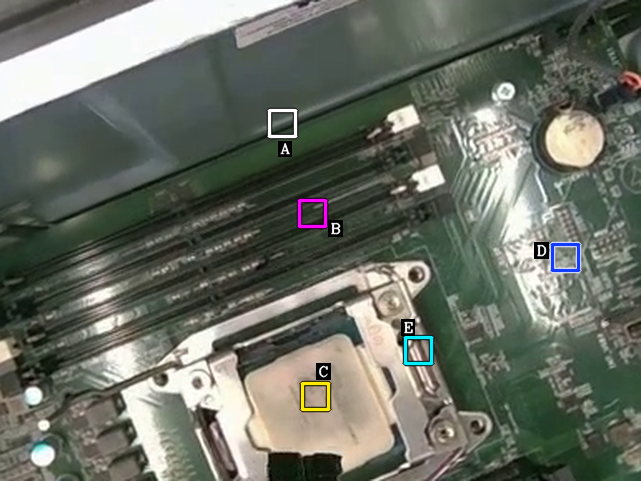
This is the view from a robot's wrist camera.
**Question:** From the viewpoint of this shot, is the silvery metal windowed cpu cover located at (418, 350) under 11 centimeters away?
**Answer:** No.

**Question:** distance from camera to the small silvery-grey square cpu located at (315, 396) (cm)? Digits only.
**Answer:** 21.8

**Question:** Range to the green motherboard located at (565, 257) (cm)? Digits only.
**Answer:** 23.4

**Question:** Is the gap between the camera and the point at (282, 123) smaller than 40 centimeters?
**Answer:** Yes.

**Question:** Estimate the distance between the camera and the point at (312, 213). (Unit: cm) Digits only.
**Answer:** 22.5

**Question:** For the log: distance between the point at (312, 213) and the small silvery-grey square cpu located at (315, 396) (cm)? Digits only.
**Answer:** 6.1

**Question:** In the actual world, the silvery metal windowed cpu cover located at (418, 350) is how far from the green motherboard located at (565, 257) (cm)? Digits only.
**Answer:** 6.1

